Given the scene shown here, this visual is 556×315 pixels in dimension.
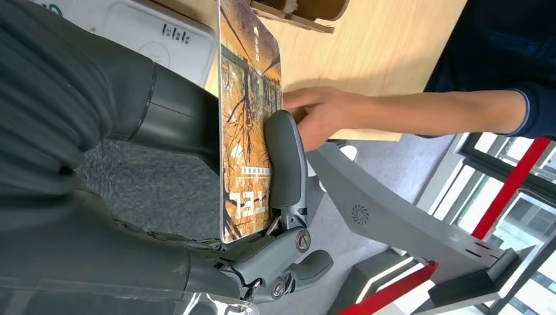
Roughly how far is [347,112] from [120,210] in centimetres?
117.0

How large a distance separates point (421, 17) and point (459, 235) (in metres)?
0.92

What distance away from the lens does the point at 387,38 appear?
404 mm

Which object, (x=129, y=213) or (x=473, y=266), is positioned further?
(x=129, y=213)

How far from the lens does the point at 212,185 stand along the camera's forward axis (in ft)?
4.63

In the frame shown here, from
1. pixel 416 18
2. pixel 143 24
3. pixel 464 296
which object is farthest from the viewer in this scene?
pixel 464 296

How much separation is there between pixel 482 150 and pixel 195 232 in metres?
3.20

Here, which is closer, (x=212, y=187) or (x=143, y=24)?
(x=143, y=24)

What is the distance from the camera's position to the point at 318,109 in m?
0.31

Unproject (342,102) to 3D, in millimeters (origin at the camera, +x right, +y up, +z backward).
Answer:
(75, 67, -323)

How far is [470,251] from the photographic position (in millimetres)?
948

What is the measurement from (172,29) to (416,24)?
1.222ft

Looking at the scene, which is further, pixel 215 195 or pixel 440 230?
pixel 215 195

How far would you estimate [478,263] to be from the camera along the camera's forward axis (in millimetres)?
888

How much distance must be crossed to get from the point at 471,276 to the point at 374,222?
0.39m

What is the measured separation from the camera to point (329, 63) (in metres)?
0.36

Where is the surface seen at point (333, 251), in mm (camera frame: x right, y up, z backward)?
(533, -849, -2667)

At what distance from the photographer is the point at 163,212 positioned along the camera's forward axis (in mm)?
1328

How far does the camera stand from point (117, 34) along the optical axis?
200mm

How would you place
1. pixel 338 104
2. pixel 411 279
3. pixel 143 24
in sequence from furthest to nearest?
pixel 411 279 > pixel 338 104 > pixel 143 24

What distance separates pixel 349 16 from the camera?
1.128 feet

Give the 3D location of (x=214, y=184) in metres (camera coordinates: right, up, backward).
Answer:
(-0.312, -0.114, -1.413)

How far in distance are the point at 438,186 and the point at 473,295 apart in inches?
104.36
